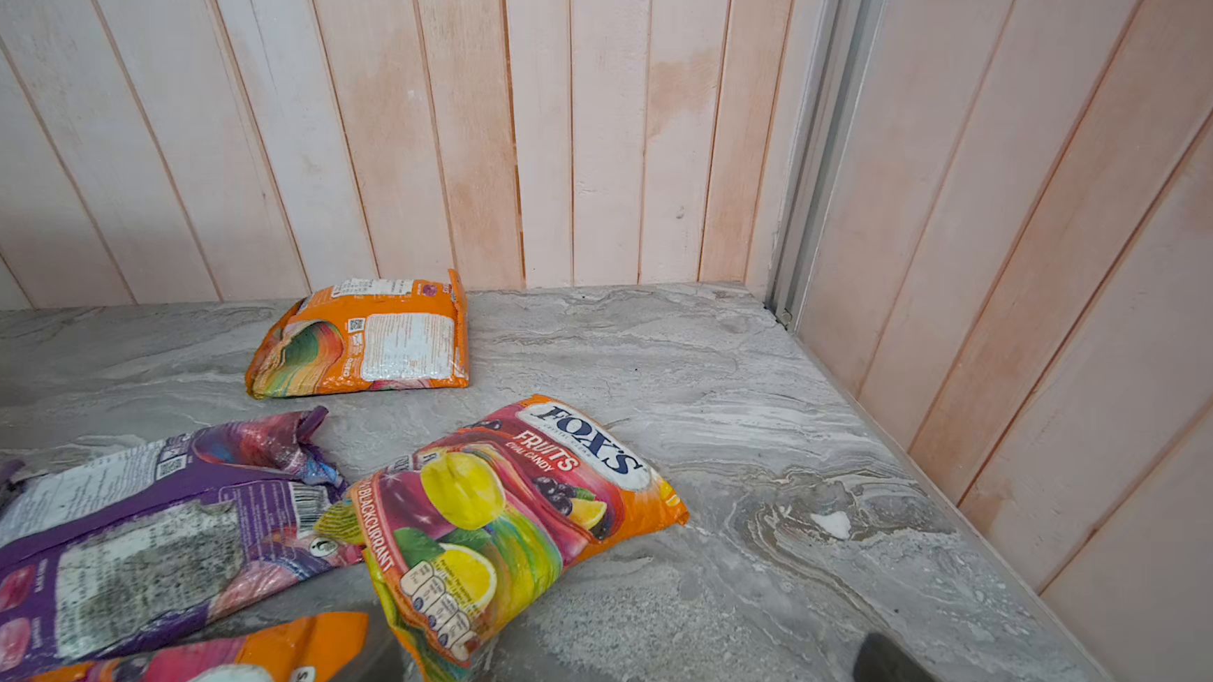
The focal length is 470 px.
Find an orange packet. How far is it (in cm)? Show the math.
Pixel: (373, 334)
Opposite edges: (265, 339), (467, 327)
Span in the image = √((467 - 265)² + (339 - 327)²) = 202 px
True span ≈ 14.7 cm
Distance from the camera = focal length · true span / span in the image = 470 · 14.7 / 202 = 34.2 cm
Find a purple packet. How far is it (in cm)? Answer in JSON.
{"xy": [135, 546], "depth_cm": 20.1}
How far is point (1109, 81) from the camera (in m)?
0.24
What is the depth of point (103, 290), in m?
0.42
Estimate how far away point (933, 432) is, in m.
0.36
